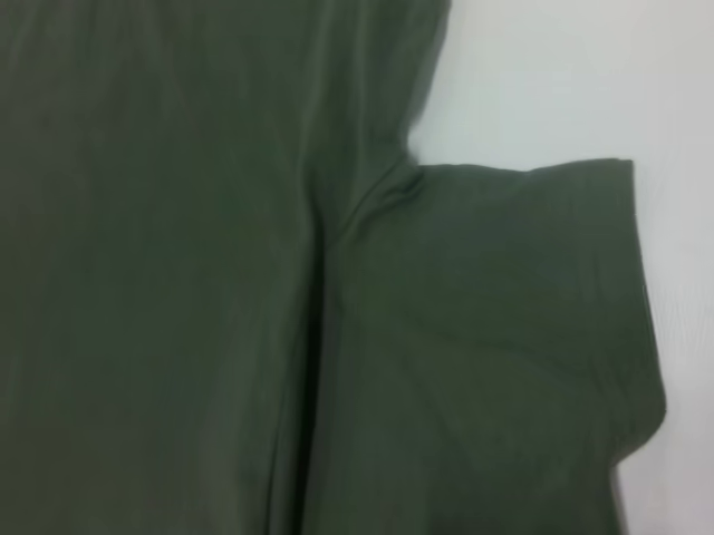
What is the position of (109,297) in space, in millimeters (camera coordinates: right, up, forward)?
(-108, -12, 291)

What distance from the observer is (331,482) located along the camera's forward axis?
0.751 feet

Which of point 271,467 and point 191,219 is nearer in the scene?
point 271,467

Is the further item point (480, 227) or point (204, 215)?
point (204, 215)

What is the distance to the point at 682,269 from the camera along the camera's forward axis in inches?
8.67

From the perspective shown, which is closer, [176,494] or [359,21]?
[176,494]

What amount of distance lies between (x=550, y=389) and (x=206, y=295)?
0.449 feet

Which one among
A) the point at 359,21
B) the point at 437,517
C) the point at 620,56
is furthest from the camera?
the point at 359,21

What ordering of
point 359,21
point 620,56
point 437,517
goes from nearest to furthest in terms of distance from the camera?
point 437,517 < point 620,56 < point 359,21

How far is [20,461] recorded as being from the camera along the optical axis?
273mm

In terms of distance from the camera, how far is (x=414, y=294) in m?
0.247

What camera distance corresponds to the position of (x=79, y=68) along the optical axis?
1.176ft

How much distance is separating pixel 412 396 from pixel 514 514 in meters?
0.049

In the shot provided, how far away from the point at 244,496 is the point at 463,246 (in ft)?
0.383

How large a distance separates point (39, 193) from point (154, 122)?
67 millimetres

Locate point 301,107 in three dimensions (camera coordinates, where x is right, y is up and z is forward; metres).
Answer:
(-0.027, 0.071, 0.295)

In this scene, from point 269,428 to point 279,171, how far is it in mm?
108

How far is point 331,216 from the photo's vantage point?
0.260 metres

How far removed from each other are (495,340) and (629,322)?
0.043 meters

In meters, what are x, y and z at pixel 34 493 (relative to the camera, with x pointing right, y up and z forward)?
(-0.128, -0.087, 0.264)

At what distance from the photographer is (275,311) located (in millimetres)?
252

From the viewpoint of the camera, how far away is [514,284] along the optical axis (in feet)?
0.774

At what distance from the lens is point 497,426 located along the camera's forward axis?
219 mm
